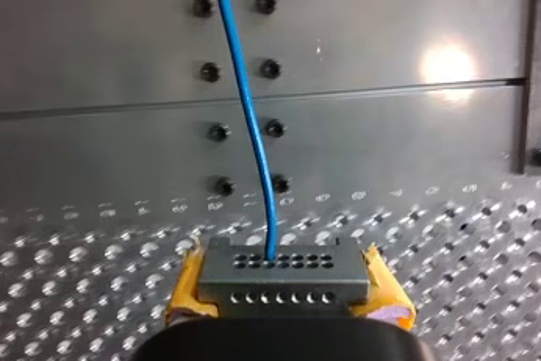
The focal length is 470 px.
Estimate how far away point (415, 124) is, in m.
0.247
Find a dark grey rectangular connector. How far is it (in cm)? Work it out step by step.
Pixel: (307, 285)
Opposite edges: (201, 276), (368, 280)
Apparent size = sqrt((368 - 201)^2 + (280 - 276)^2) = 167 px
Real size ≈ 4.1 cm
Distance = focal length * real size / apparent size = 470 * 4.1 / 167 = 11.5 cm
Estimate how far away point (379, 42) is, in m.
0.235
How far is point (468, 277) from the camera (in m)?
0.275
